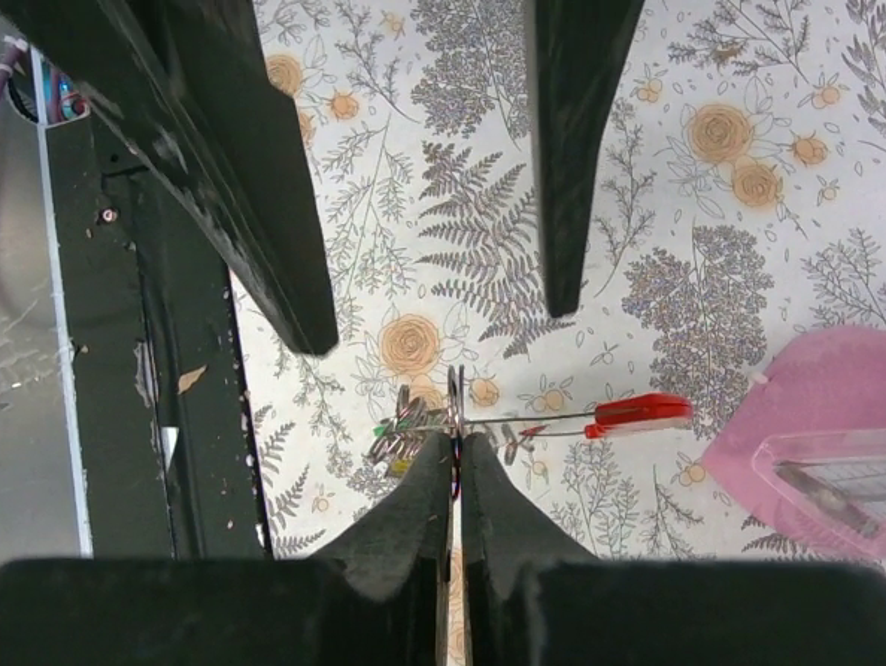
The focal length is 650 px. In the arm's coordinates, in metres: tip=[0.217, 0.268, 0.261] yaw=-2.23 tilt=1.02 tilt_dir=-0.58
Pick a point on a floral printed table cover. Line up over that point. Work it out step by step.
Floral printed table cover: at (843, 156)
Spot straight below the gripper: (518, 452)
Offset right in the image ≈ 0.204 m
Offset up in the image ≈ 0.181 m
Image right, in the arm's axes = (cos(yaw), sin(yaw)) = (cos(-2.23), sin(-2.23)) = (-0.612, -0.790)
Image up, in the arm's axes = (-sin(yaw), cos(yaw)) = (0.790, -0.612)
Move = offset right × image right + offset up × image up = 0.204 × (-0.612, -0.790) + 0.181 × (0.790, -0.612) = (0.018, -0.272) m
Target = tip + move = (0.217, 0.268) + (0.018, -0.272) = (0.235, -0.004) m
Length of the move = √(0.018² + (-0.272)²) = 0.273 m
Lined up before the move (within 0.02 m)? 0.273 ≥ 0.02, so no
